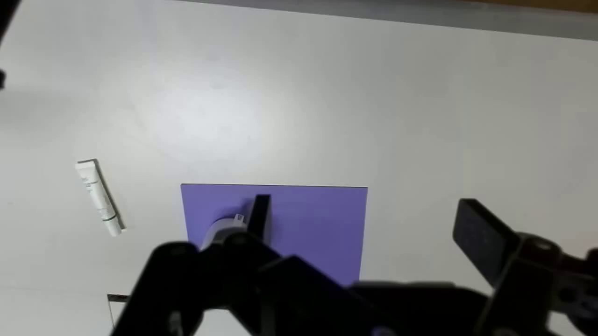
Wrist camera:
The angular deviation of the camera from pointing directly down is 25 degrees.
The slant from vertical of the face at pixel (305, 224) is 90 degrees.
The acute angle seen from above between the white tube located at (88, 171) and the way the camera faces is 10 degrees.
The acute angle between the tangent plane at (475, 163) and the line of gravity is 90 degrees.
